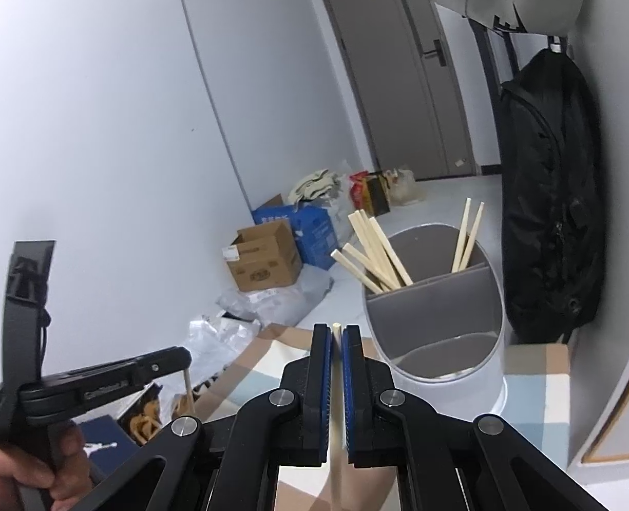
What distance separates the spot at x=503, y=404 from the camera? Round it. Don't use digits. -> twenty-four centimetres
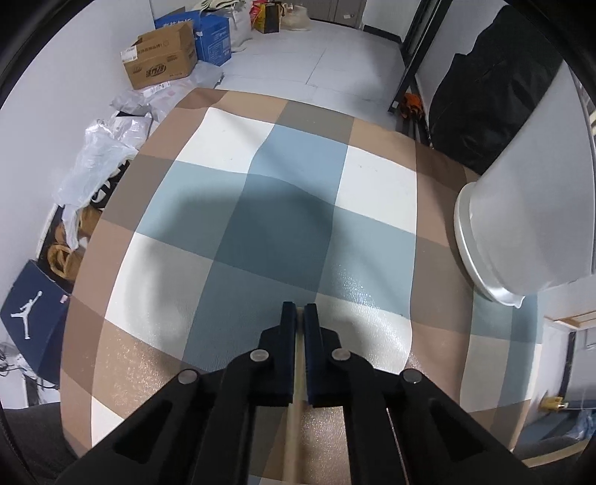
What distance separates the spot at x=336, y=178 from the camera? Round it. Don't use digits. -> sixteen centimetres
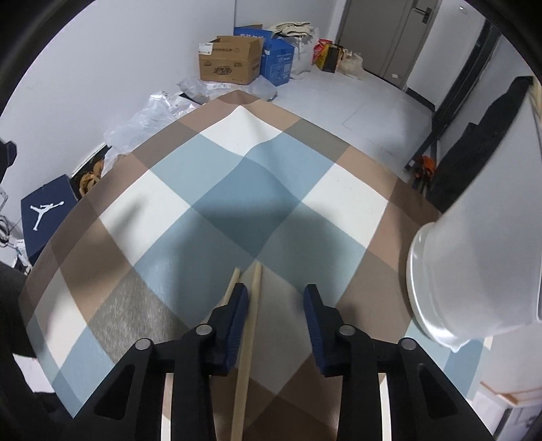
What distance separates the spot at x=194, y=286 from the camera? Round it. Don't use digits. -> twelve centimetres
